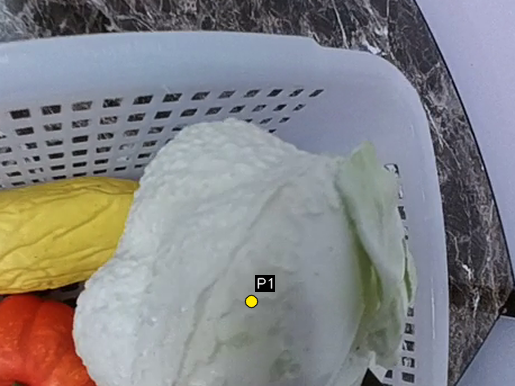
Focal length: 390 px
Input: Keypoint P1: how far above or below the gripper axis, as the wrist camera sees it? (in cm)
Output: up: 4.4 centimeters
